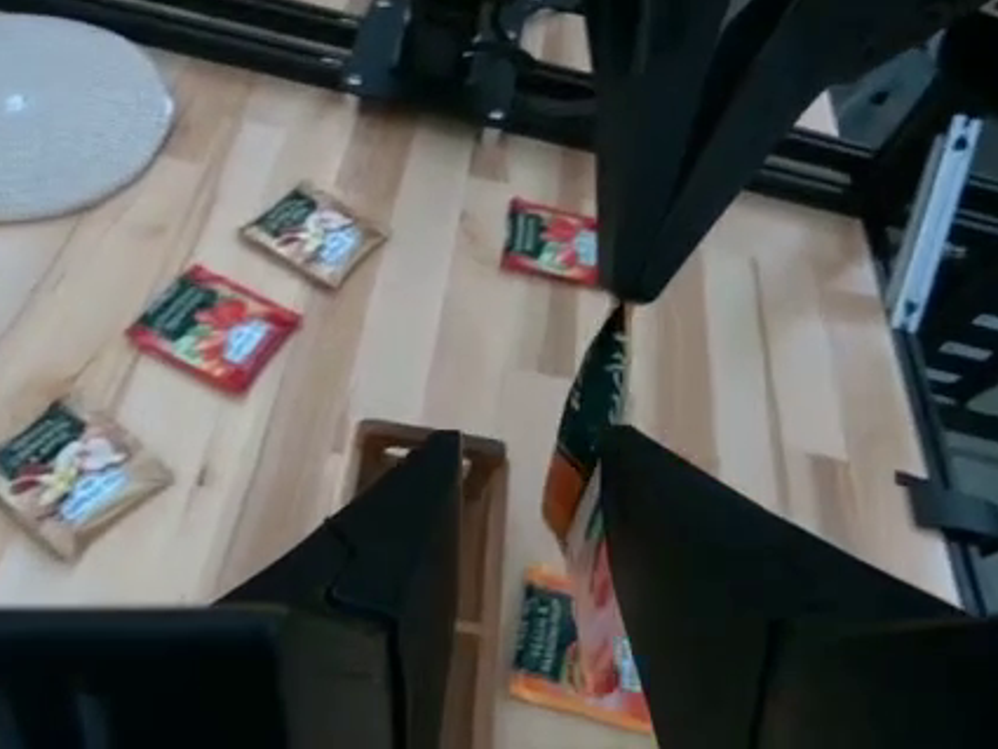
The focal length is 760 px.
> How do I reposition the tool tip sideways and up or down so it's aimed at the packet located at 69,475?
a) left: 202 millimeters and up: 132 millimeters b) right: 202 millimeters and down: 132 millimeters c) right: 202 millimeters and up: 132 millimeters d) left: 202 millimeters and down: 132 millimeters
d)
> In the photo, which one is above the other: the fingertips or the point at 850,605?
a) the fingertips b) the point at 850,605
a)
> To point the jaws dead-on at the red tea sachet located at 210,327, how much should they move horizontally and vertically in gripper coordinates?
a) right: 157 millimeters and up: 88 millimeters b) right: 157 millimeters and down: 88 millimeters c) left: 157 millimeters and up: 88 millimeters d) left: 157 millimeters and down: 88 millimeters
d)
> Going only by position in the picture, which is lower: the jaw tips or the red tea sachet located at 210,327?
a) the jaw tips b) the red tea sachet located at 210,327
a)
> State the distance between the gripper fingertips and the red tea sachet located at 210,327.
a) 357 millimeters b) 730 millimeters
a)
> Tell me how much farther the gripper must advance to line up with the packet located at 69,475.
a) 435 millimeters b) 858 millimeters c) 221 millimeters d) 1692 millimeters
c)
